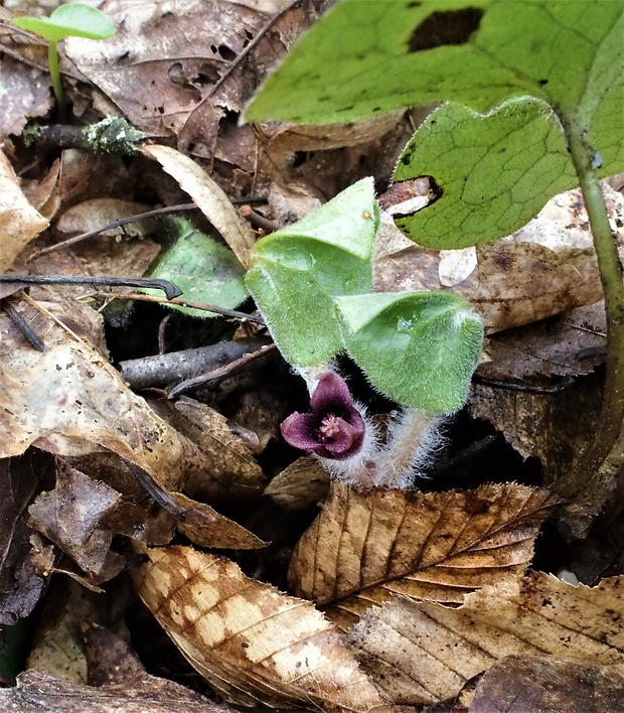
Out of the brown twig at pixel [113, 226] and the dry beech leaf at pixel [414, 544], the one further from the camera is the brown twig.
